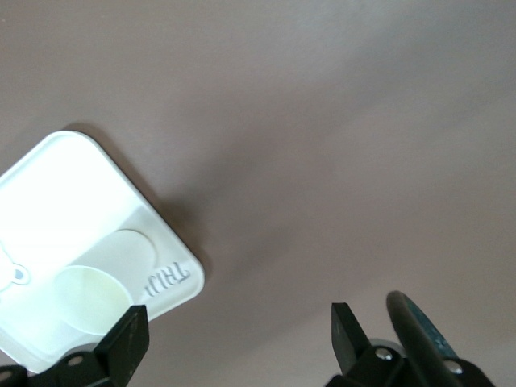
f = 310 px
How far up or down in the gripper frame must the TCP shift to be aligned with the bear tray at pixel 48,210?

up: 2.3 centimetres

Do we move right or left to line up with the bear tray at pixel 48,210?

left

